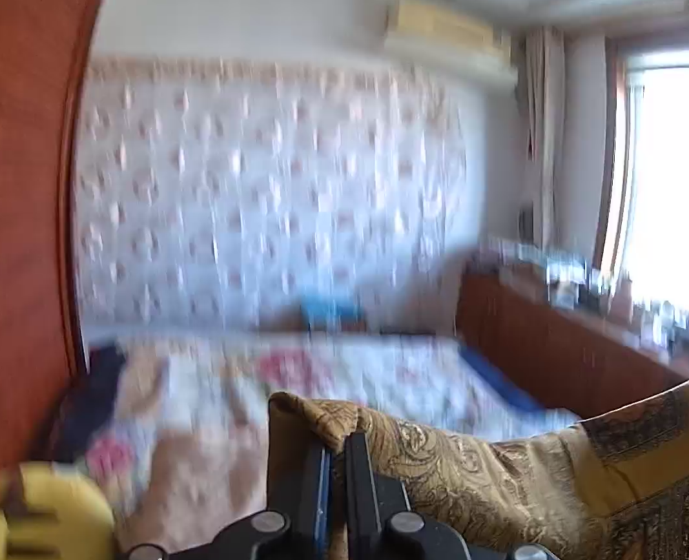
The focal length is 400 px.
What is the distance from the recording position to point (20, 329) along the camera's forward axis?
715 mm

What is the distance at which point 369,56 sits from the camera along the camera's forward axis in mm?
2072

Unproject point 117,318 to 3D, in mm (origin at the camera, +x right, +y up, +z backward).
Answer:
(-1280, -176, -1976)

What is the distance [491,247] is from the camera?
7.599 feet

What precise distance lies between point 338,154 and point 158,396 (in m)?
1.632

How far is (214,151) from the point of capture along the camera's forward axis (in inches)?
77.06

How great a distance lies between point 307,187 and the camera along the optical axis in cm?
215.2

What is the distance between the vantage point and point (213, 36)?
1.817 meters

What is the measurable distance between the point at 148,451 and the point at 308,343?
91.5cm

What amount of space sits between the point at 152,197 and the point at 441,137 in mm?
1690

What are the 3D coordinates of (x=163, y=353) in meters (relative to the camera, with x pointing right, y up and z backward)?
(-0.628, -0.238, -1.252)

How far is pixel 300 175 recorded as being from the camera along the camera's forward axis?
6.966ft

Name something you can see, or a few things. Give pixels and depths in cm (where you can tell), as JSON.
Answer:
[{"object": "mustard-gold patterned cloth", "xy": [633, 493]}, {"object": "flowered bed", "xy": [376, 378], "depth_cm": 135.6}, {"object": "yellow garment", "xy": [19, 558]}]

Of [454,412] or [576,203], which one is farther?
[576,203]

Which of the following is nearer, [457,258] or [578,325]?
[578,325]

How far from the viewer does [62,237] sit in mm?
978

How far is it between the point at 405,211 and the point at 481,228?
580 mm

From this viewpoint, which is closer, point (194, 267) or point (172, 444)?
point (172, 444)
